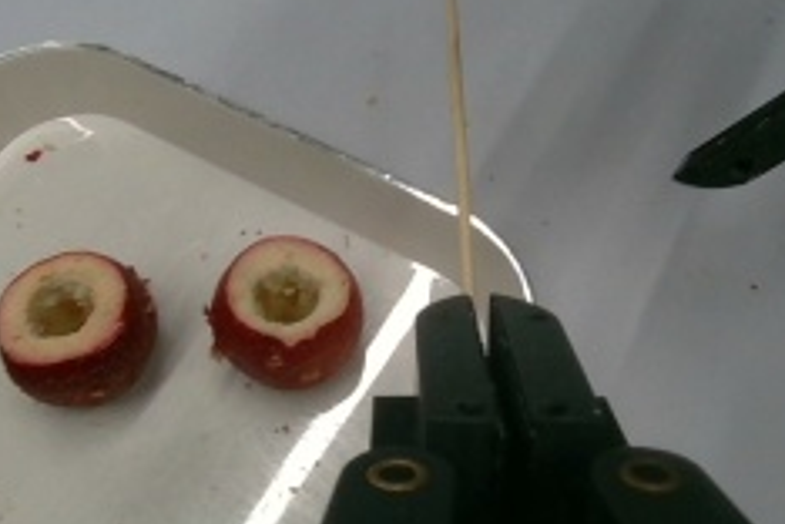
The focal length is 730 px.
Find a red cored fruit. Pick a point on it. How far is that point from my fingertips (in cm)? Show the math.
Where the fingertips would meet: pixel (468, 364), depth: about 11.4 cm
Red cored fruit: pixel (283, 310), depth: about 14.7 cm
Forward = object depth - fingertip depth = 14.7 - 11.4 = 3.3 cm
Right of the fingertips: about -3.4 cm
Down from the fingertips: about -0.9 cm
Straight-line distance = sqrt(forward^2 + right^2 + down^2) = sqrt(3.3^2 + (-3.4)^2 + (-0.9)^2) = 4.8 cm
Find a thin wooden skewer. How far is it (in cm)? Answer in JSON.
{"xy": [457, 62], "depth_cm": 20.1}
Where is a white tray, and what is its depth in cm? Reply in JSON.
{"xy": [72, 152], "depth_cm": 18.4}
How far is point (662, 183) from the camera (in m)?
0.189
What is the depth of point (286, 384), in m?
0.147
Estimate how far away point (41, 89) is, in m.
0.182
